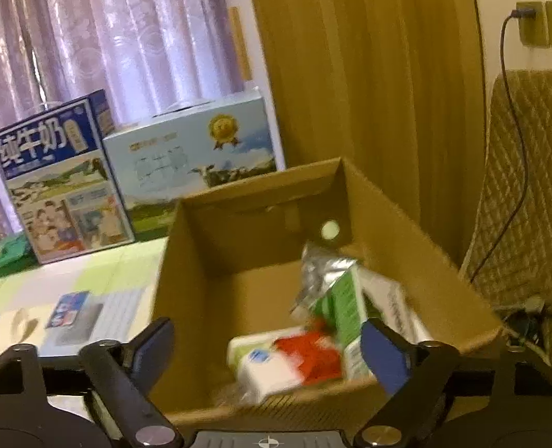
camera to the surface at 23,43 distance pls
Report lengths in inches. 47.8
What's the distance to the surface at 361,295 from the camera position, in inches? 11.8
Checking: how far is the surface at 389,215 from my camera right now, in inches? 13.8
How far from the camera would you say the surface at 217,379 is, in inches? 13.9
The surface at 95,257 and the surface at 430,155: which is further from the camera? surface at 430,155
